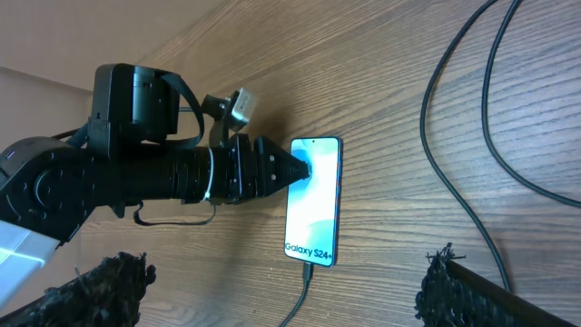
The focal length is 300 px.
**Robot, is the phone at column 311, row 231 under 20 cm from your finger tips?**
No.

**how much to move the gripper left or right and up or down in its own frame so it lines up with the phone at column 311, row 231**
2.9 cm right and 16.3 cm down.

